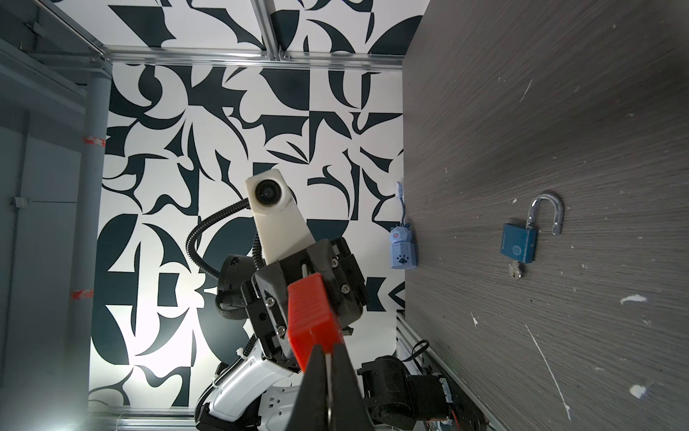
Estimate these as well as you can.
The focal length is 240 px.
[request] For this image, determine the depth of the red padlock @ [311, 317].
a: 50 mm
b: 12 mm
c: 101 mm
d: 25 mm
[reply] c
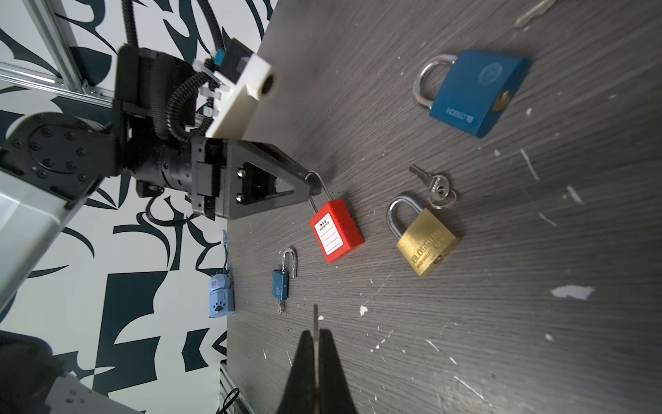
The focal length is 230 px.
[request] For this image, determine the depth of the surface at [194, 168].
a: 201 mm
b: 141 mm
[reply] a
